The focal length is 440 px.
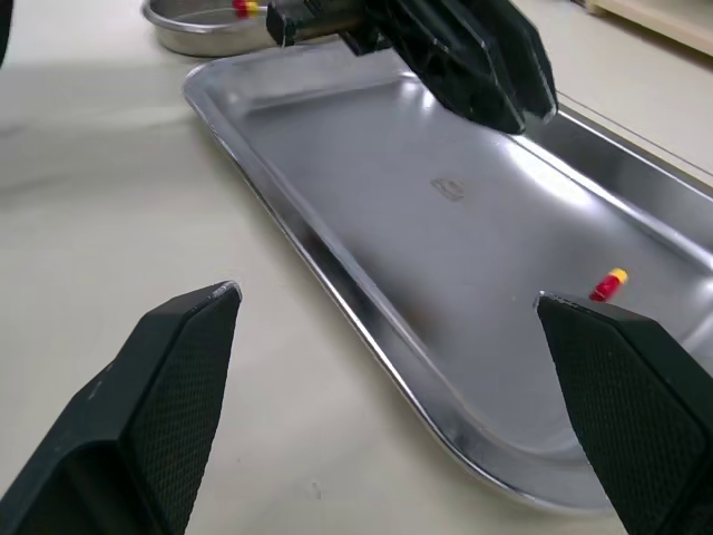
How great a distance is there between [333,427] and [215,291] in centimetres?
7.7

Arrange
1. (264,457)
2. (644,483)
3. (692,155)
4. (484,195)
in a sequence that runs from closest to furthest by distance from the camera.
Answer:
(644,483) < (264,457) < (484,195) < (692,155)

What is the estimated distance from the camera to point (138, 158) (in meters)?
0.238

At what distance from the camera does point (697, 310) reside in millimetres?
198

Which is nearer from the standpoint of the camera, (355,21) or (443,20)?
(443,20)

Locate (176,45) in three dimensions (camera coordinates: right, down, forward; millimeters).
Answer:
(-137, -170, 323)

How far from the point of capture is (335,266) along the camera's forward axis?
164mm

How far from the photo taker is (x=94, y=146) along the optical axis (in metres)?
0.242

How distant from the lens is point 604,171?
0.830 ft

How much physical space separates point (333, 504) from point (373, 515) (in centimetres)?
1.2

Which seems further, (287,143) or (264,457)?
(287,143)

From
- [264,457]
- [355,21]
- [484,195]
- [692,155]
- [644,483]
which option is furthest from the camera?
[692,155]

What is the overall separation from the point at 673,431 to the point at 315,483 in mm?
102

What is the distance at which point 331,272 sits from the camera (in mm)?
162

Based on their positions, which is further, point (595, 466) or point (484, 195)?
point (484, 195)

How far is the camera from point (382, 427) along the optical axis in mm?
148

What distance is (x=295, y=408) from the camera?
0.150 m

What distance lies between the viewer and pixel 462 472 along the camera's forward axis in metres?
0.139

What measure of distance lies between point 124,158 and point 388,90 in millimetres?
185

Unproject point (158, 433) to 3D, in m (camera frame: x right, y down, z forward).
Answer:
(-0.028, 0.023, 0.062)

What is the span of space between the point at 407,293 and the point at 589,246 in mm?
105

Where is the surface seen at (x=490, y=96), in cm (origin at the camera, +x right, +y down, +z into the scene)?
(4.2, -5.5, 13.7)

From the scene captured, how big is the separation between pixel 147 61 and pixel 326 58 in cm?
13.7
